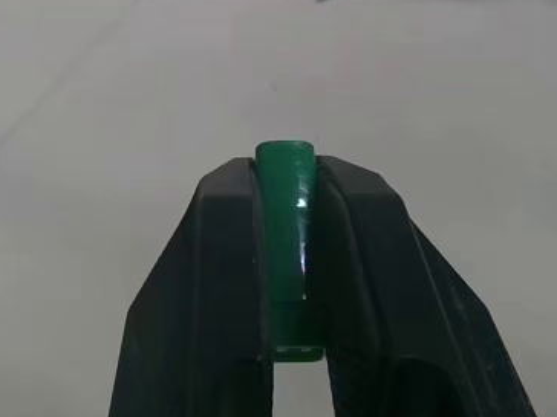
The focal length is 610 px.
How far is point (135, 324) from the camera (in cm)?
6.8
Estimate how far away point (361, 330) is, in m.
0.064
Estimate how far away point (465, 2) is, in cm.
27.0
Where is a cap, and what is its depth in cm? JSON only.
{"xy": [286, 205], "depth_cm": 8.8}
